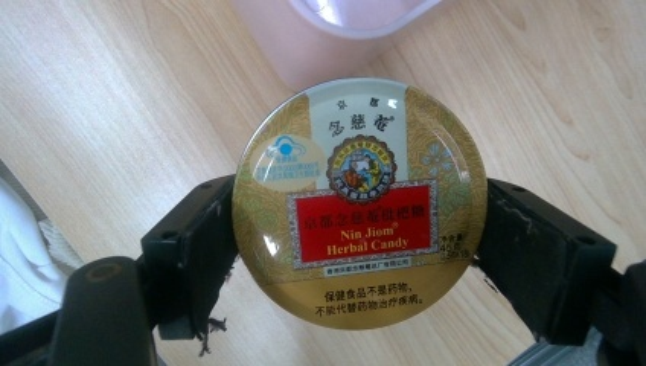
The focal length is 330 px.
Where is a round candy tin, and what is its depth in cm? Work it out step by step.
Pixel: (360, 191)
Edge pixels: (233, 204), (485, 204)
Size in the image = 485 - 233 = 252 px
True size ≈ 6.4 cm
Depth = focal length * true size / size in the image = 330 * 6.4 / 252 = 8.4 cm
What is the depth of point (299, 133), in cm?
7.9
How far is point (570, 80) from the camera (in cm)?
25.9
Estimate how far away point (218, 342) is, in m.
0.232
